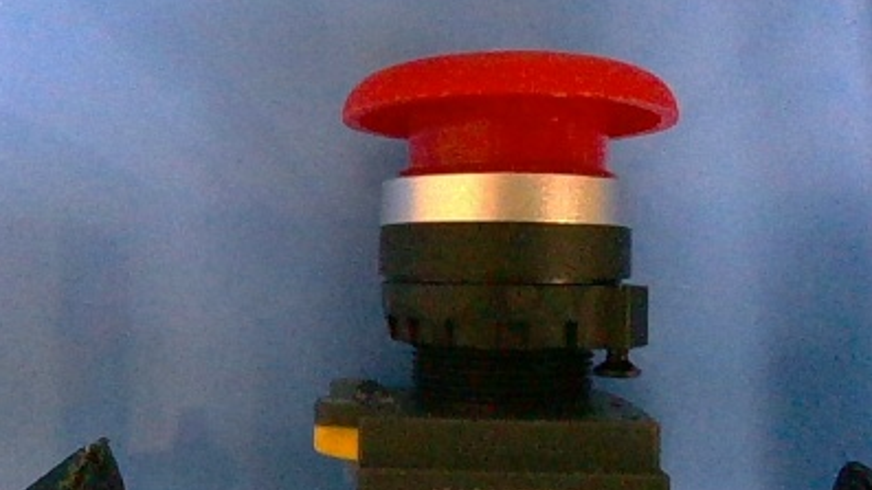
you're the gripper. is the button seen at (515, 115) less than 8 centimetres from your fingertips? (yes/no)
yes
